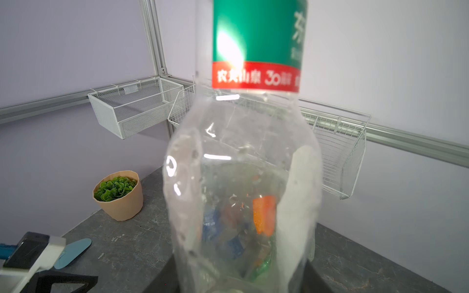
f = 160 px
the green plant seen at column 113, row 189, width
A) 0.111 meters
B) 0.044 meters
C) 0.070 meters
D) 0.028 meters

C

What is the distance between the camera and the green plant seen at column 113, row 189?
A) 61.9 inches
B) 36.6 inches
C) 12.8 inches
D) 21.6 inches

D

